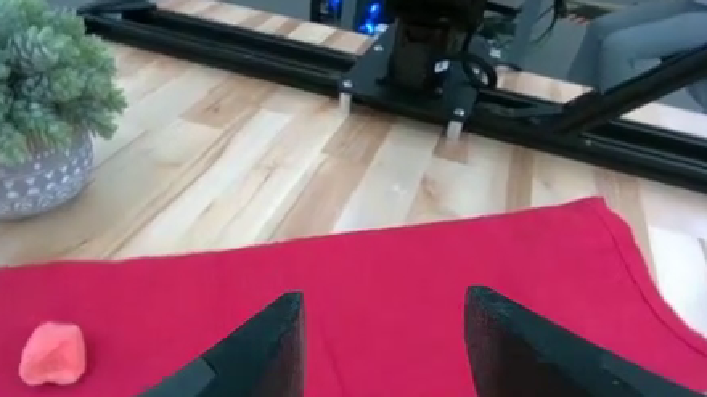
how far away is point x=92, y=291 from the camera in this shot 27.6 cm
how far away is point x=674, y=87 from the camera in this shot 42.0 cm
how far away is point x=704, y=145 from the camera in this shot 48.7 cm
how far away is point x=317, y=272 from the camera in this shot 31.3 cm
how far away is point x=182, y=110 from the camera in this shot 46.3 cm
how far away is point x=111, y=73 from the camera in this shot 31.3 cm
